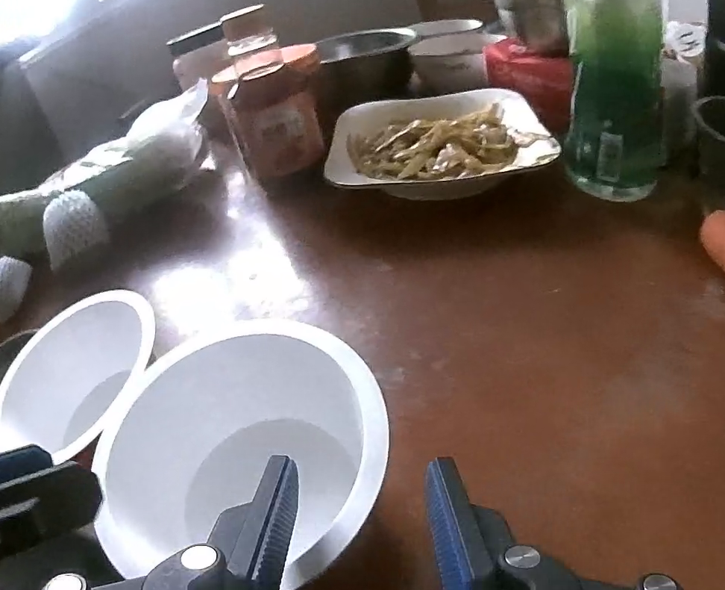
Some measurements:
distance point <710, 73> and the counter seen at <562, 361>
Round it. It comes to 25cm.
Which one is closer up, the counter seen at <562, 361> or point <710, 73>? Going with the counter seen at <562, 361>.
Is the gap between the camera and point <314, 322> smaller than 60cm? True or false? True.
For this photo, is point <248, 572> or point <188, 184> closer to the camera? Point <248, 572>, by the look of it.
